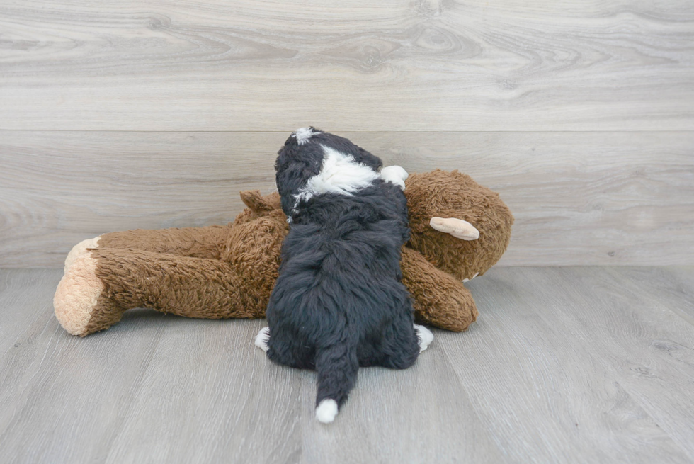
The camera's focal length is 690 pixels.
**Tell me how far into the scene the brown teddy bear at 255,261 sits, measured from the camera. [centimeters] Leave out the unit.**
81.1

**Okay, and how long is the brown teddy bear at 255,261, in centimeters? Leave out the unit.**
54.1

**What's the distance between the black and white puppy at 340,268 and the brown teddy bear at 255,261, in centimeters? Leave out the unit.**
13.4

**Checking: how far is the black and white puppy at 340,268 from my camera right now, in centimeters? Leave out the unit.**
72.3

